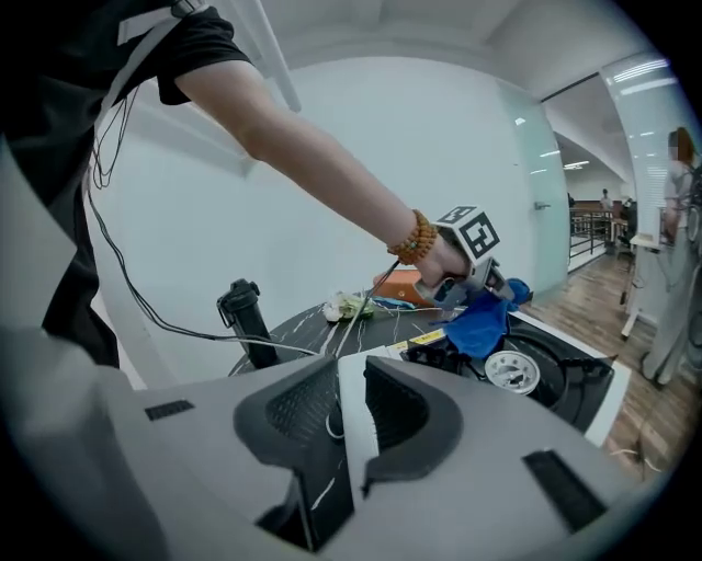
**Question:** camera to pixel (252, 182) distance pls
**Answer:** 101.2 cm

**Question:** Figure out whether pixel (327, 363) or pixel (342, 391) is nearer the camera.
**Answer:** pixel (327, 363)

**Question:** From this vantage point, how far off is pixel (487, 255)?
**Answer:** 19.2 cm

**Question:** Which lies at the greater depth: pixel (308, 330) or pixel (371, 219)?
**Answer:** pixel (308, 330)

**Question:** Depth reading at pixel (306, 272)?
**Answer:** 108.7 cm

